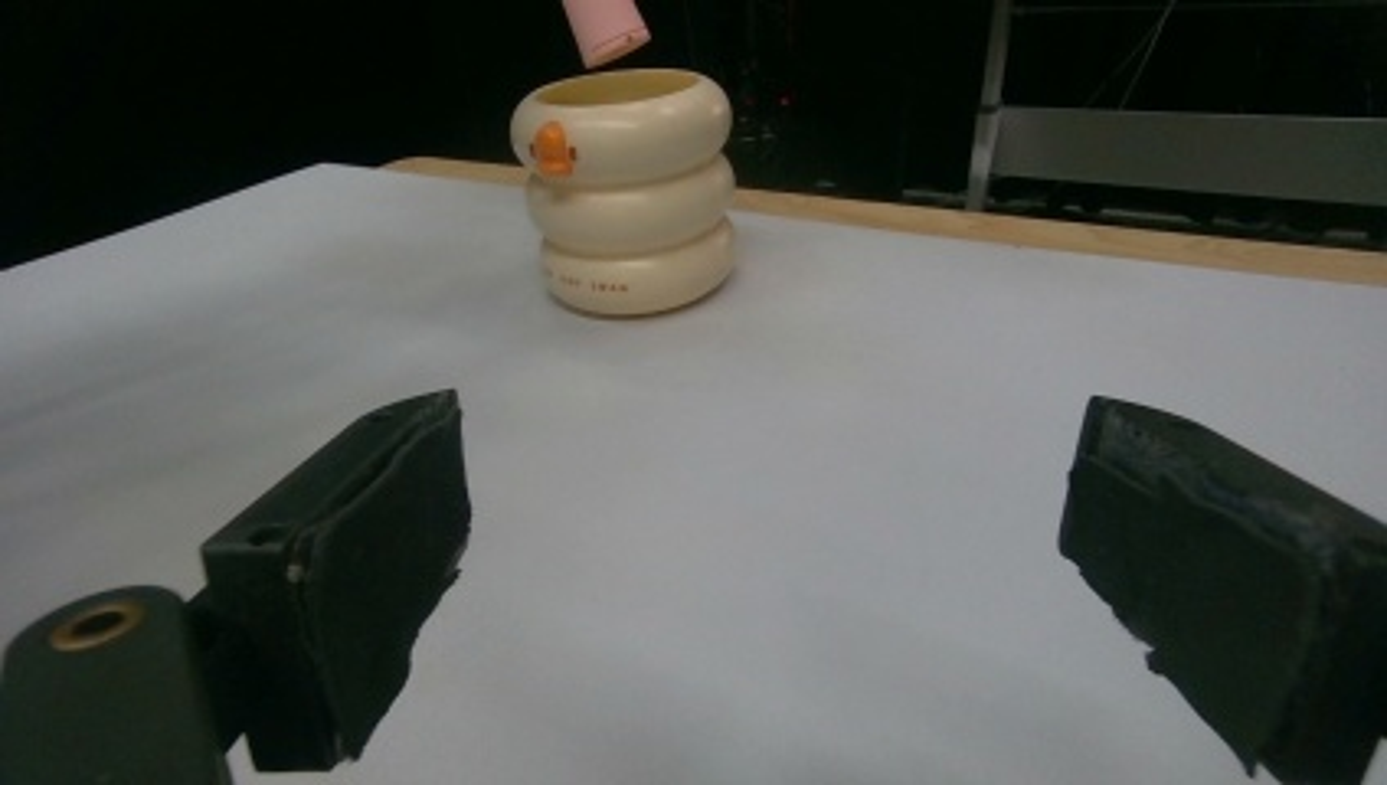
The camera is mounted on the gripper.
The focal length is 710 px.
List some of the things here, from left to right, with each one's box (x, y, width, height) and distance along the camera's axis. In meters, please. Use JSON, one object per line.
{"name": "cream ribbed cup", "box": [510, 69, 226, 245], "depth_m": 0.309}
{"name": "metal frame", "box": [965, 0, 422, 209], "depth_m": 1.334}

